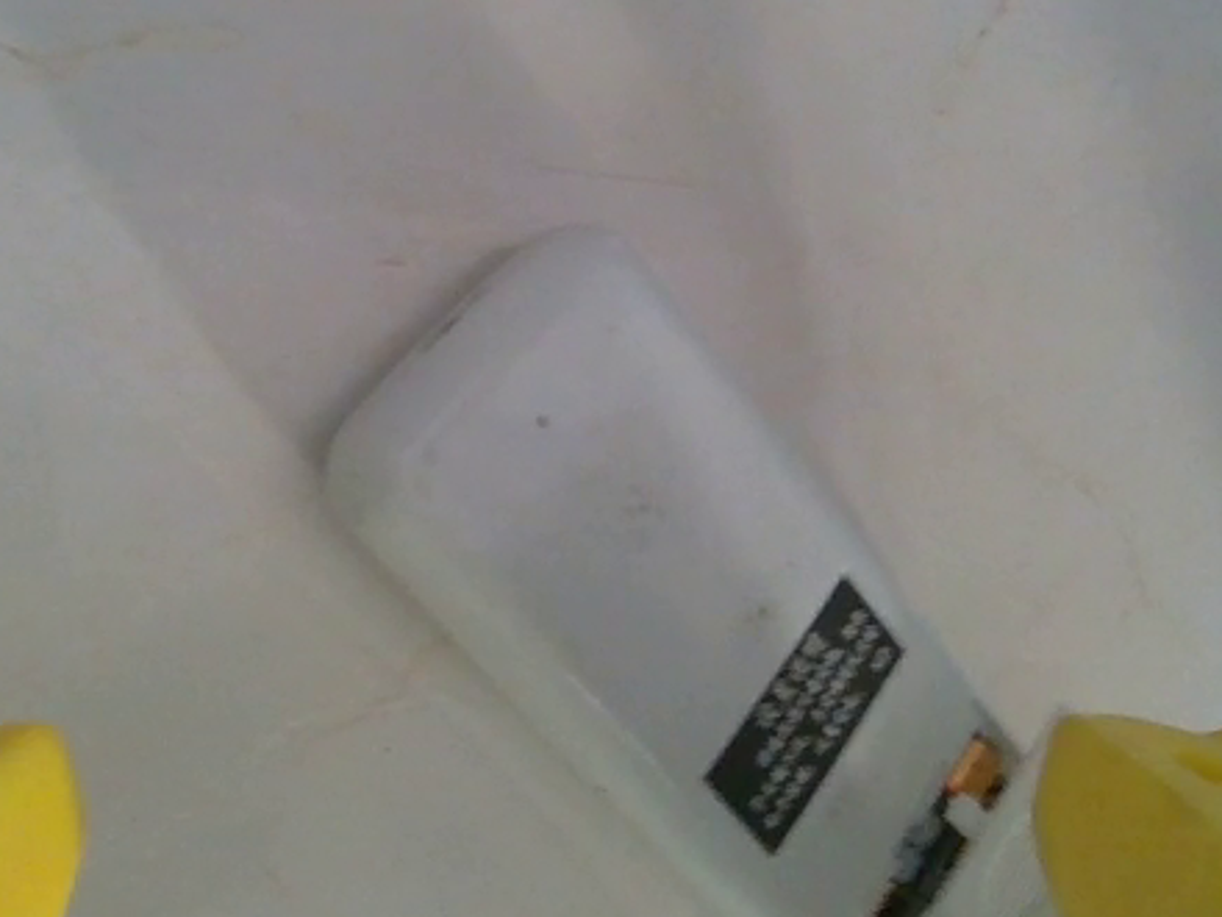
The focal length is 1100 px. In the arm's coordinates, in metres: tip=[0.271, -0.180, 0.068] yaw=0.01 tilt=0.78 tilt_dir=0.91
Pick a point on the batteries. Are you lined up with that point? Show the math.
Batteries: at (926, 873)
Where the gripper would land if lowered straight down: (339, 693)
Error right in the image ~ 0.086 m
Error up in the image ~ -0.032 m
Image right, in the arm's axes = (cos(yaw), sin(yaw)) = (cos(0.01), sin(0.01)) = (1.000, 0.010)
Image up, in the arm's axes = (-sin(yaw), cos(yaw)) = (-0.010, 1.000)
Move = error right * image right + error up * image up = 0.086 * (1.000, 0.010) + (-0.032) * (-0.010, 1.000) = (0.086, -0.031) m
New position = tip + move = (0.271, -0.180) + (0.086, -0.031) = (0.357, -0.211) m
Distance to move = sqrt(0.086**2 + (-0.031)**2) = 0.091 m
Lined up (within 0.02 m)? 0.091 >= 0.02, so no
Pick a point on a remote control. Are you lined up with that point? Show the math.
Remote control: at (620, 537)
Where the gripper would land if lowered straight down: (339, 693)
Error right in the image ~ 0.031 m
Error up in the image ~ 0.020 m
Image right, in the arm's axes = (cos(yaw), sin(yaw)) = (cos(0.01), sin(0.01)) = (1.000, 0.010)
Image up, in the arm's axes = (-sin(yaw), cos(yaw)) = (-0.010, 1.000)
Move = error right * image right + error up * image up = 0.031 * (1.000, 0.010) + 0.020 * (-0.010, 1.000) = (0.031, 0.020) m
New position = tip + move = (0.271, -0.180) + (0.031, 0.020) = (0.302, -0.160) m
Distance to move = sqrt(0.031**2 + 0.020**2) = 0.037 m
Lined up (within 0.02 m)? 0.037 >= 0.02, so no
